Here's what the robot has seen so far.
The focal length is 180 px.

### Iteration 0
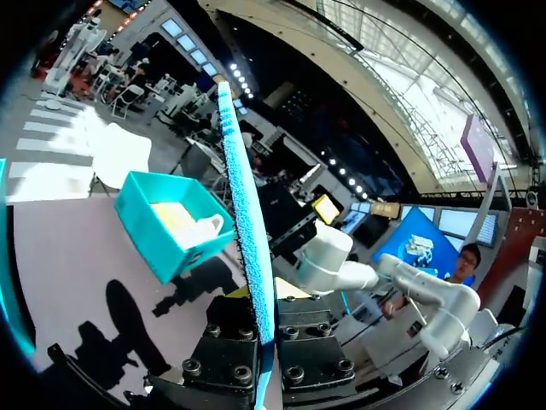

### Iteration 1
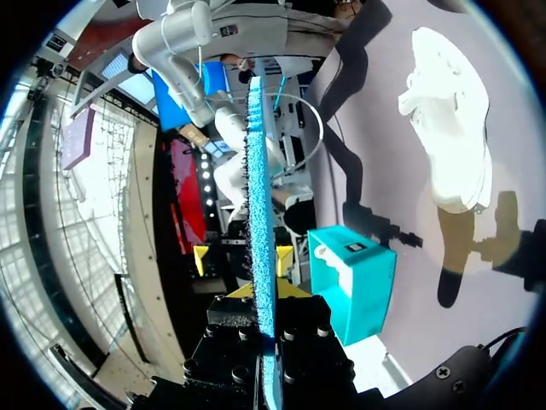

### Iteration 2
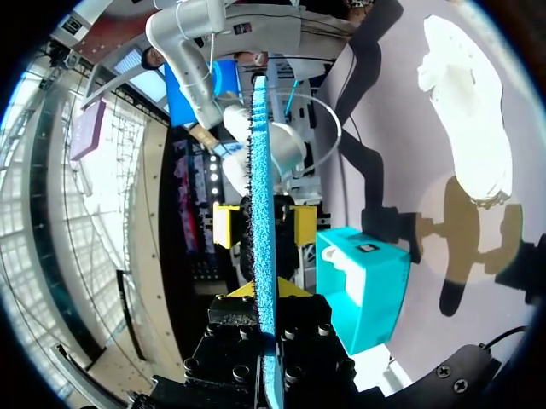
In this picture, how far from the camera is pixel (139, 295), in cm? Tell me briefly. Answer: The estimated depth of pixel (139, 295) from the camera is 413 centimeters.
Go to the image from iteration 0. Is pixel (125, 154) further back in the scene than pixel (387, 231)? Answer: No
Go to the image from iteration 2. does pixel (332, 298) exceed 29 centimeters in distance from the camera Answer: Yes
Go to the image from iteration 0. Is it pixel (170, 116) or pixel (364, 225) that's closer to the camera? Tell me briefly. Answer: Of pixel (364, 225) and pixel (170, 116), the one nearer the lens is pixel (170, 116).
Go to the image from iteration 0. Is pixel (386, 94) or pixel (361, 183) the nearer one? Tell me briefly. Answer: Between pixel (386, 94) and pixel (361, 183), the one closer to the camera is pixel (386, 94).
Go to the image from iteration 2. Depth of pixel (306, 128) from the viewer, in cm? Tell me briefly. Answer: Pixel (306, 128) sits 340 centimeters from the camera.
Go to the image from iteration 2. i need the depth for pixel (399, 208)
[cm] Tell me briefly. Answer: Pixel (399, 208) sits 36 centimeters from the camera.
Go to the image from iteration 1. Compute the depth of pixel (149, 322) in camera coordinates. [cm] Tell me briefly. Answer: The estimated depth of pixel (149, 322) from the camera is 411 centimeters.
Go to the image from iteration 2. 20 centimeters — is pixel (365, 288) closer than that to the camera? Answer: No
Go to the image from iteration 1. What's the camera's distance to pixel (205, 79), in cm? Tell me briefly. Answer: Looking through the camera, pixel (205, 79) is about 118 centimeters away.
